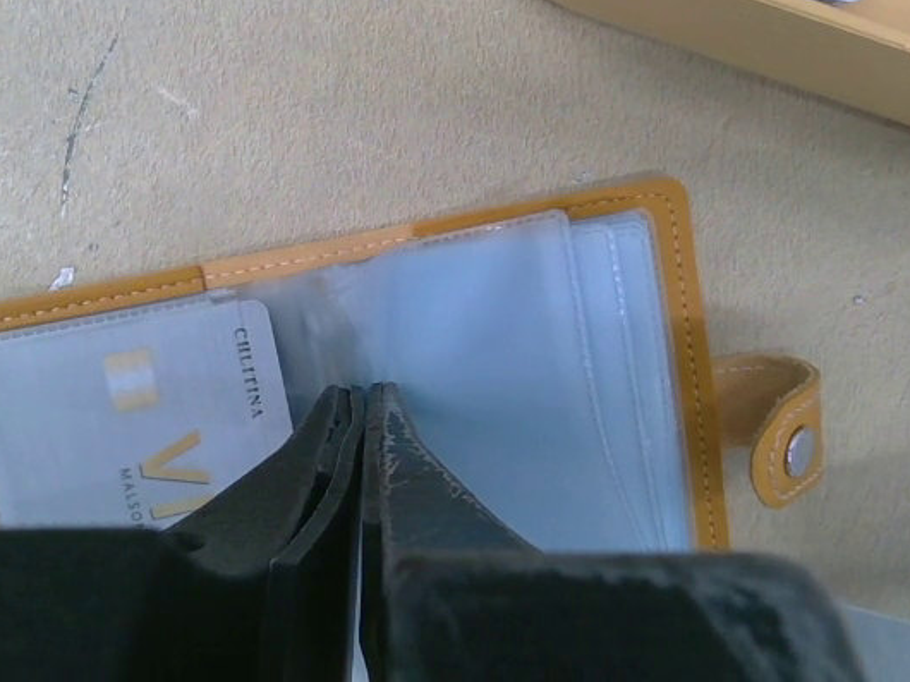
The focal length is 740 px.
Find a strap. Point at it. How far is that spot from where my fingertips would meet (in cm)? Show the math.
Where the fingertips would meet: at (365, 402), depth ≈ 14.8 cm
Strap: at (780, 414), depth ≈ 14.3 cm
Ahead = object depth - fingertip depth = 14.3 - 14.8 = -0.5 cm
Right of the fingertips ≈ 8.1 cm
Down from the fingertips ≈ 0.2 cm
Distance = √(ahead² + right² + down²) = √((-0.5)² + 8.1² + 0.2²) = 8.1 cm
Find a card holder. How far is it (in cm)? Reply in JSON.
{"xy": [627, 219], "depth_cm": 15.5}
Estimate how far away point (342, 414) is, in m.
0.122
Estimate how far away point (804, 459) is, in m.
0.148
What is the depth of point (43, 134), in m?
0.141
